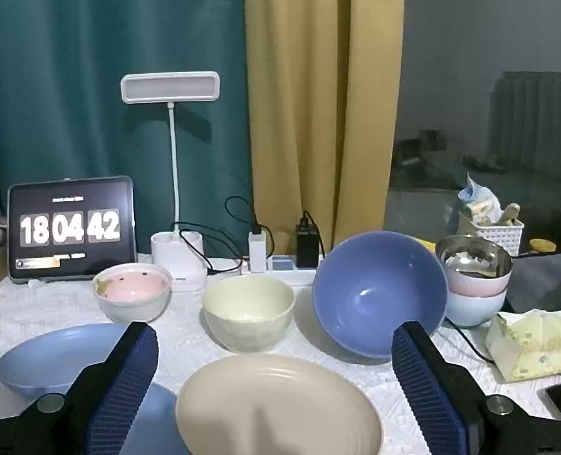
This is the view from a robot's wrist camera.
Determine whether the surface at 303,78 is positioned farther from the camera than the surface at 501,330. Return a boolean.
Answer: True
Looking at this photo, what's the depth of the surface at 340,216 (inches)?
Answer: 26.4 inches.
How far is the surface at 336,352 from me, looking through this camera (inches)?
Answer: 18.6 inches.
